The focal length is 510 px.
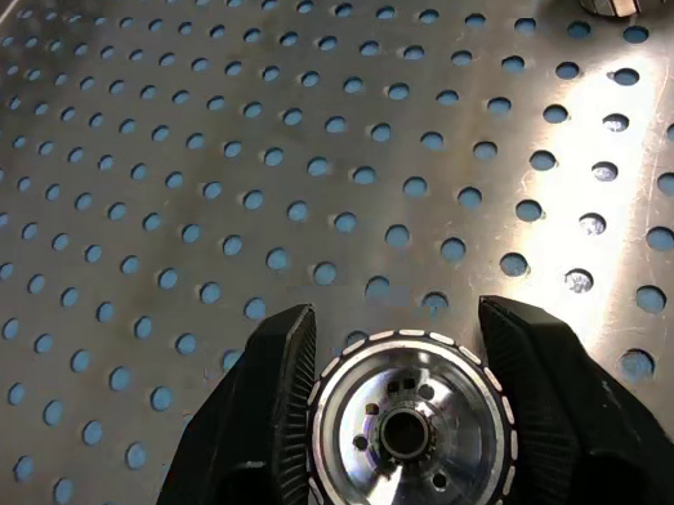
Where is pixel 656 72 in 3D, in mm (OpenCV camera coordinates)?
(86, -49, 133)

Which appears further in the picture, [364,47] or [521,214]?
[364,47]

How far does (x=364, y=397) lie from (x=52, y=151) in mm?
156

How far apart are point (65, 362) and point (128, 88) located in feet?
0.34

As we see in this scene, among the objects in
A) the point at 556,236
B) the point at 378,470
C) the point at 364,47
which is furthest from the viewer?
the point at 364,47

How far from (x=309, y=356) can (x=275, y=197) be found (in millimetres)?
57

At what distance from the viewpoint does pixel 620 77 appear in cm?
13.5

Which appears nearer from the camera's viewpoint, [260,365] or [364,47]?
[260,365]

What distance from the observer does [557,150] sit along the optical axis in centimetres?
13.2

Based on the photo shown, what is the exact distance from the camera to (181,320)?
14.2cm

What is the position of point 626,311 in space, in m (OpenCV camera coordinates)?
(0.065, 0.013, 0.111)

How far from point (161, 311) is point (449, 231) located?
0.272 ft

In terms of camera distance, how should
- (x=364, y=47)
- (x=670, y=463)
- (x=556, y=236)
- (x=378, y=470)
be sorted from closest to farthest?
(x=670, y=463) < (x=378, y=470) < (x=556, y=236) < (x=364, y=47)

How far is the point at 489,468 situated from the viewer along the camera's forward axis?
0.282 ft

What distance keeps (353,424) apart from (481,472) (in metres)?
0.02

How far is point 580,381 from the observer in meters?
0.07

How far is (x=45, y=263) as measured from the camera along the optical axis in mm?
165

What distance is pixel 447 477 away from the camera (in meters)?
0.09

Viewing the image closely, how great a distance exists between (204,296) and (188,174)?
4.4 cm

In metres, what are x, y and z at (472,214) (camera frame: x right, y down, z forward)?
(0.035, -0.010, 0.131)

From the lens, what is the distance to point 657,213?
11.9 centimetres

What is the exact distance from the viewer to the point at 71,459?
13.4cm

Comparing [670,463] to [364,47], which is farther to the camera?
[364,47]
